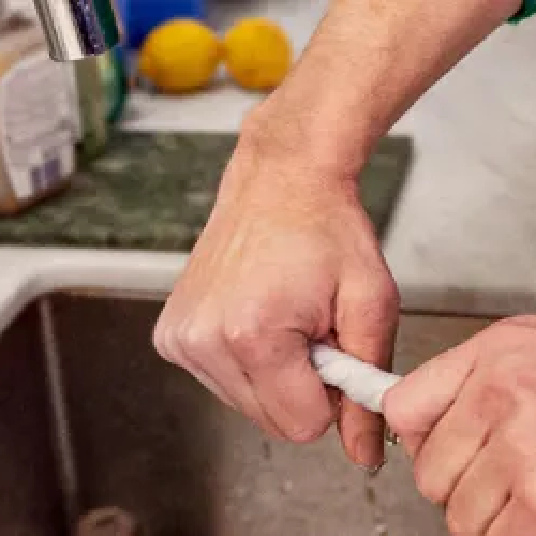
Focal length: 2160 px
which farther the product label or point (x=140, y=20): point (x=140, y=20)
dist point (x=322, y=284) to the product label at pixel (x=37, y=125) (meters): 0.34
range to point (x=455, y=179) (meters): 1.37
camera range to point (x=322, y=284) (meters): 1.02
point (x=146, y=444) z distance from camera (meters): 1.29
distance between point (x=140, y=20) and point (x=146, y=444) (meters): 0.42
